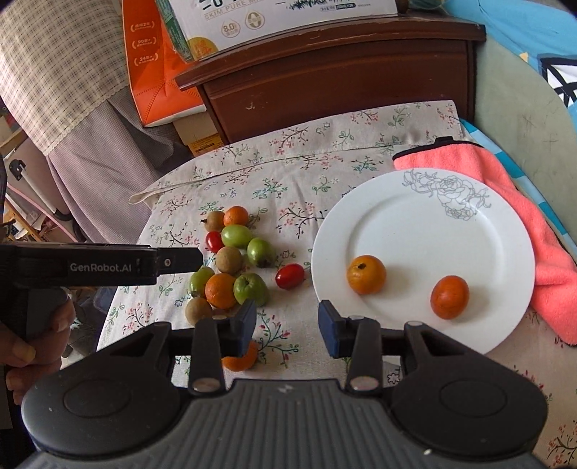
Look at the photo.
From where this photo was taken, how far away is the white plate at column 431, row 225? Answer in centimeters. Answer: Around 22.7 cm
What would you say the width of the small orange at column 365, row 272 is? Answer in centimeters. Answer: Around 3.1 cm
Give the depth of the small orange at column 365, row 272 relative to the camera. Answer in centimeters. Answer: Around 19.7 cm
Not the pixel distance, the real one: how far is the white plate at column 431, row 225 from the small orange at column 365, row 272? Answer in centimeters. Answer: Around 9.2 cm
